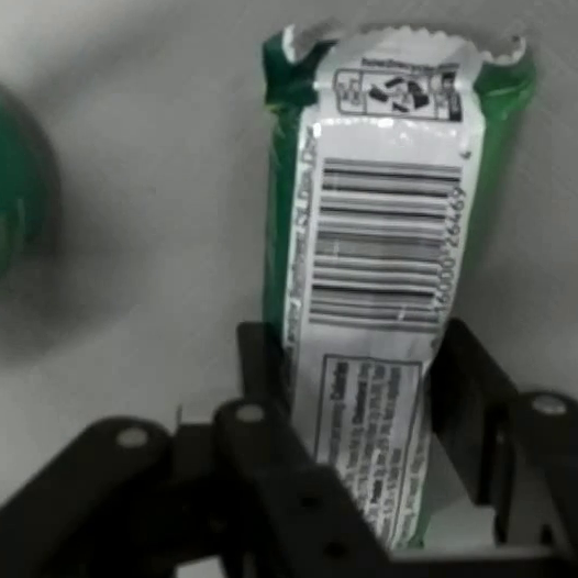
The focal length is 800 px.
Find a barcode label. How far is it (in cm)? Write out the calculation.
Location: (388, 220)
Opposite edges: (314, 240), (459, 250)
Size in pixels = sqrt((459 - 314)^2 + (250 - 240)^2) = 145 px
Real size ≈ 2.6 cm
Distance = focal length * real size / size in pixels = 800 * 2.6 / 145 = 14.3 cm
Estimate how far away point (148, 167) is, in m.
0.184
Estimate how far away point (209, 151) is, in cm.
17.8
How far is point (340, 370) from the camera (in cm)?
15.7
